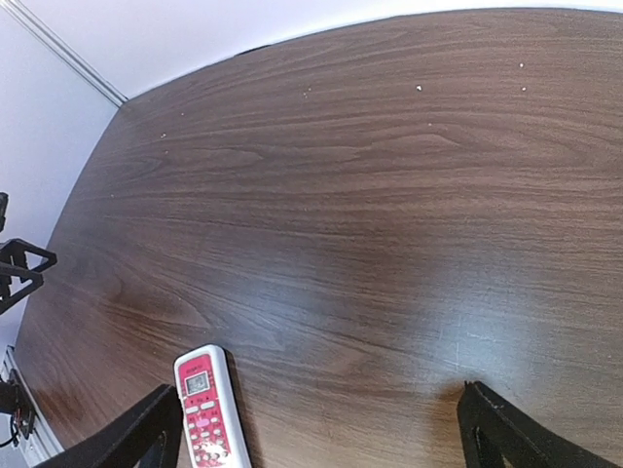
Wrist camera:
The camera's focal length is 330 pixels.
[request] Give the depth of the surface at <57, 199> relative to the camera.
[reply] roughly 64.1 cm
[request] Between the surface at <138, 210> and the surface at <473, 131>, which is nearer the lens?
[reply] the surface at <473, 131>
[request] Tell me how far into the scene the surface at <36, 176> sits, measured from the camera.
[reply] roughly 59.0 cm
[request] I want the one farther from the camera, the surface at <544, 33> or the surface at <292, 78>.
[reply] the surface at <292, 78>
